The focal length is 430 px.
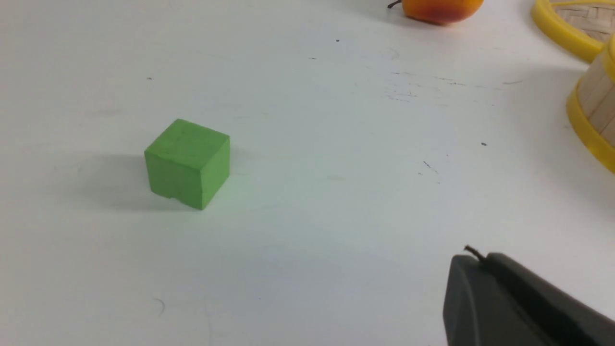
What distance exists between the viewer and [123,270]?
0.22m

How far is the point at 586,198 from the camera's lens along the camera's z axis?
319 millimetres

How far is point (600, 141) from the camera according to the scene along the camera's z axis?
353 millimetres

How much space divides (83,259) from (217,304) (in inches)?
2.89

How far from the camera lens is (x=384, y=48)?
17.22 inches

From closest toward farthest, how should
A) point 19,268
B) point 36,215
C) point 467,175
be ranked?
point 19,268 → point 36,215 → point 467,175

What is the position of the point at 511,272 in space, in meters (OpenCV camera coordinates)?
(0.048, 0.023, 0.104)

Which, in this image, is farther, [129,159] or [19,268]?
[129,159]

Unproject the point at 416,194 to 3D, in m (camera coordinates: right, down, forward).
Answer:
(0.073, 0.011, 0.295)

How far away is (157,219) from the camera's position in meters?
0.25

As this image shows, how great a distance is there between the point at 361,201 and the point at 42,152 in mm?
203

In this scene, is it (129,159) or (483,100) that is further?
(483,100)

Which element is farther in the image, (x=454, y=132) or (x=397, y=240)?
(x=454, y=132)

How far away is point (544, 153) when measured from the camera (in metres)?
0.35

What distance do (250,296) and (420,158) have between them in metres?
0.17

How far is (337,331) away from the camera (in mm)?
216

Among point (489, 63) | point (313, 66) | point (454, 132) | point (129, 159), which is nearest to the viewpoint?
point (129, 159)

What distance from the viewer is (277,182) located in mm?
283

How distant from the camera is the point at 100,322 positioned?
0.662 feet

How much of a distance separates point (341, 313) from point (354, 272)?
0.088ft

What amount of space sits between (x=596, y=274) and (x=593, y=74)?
7.89 inches

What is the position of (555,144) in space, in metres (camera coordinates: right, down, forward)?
(0.204, -0.028, 0.362)

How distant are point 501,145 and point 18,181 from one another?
338 mm
